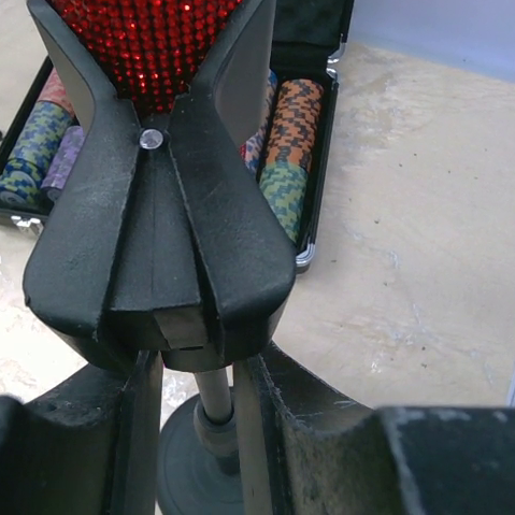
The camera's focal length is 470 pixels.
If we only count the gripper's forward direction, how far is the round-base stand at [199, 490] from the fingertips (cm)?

2.2

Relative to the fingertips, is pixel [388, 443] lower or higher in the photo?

lower

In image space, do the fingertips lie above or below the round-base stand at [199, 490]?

above

